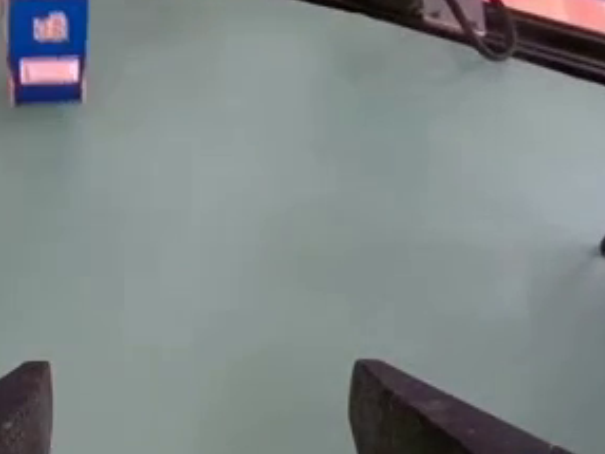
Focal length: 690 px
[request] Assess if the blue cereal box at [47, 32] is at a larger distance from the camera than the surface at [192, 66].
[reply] no
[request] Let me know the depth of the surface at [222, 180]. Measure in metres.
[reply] I'd say 0.420 m.
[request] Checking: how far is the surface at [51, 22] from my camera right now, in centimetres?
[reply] The camera is 36.6 cm from the surface at [51, 22].
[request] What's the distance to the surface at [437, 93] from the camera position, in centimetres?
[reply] The depth is 55.4 cm.
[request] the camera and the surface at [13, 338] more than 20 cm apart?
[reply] yes
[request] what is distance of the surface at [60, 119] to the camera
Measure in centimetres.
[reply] About 41.6 cm.
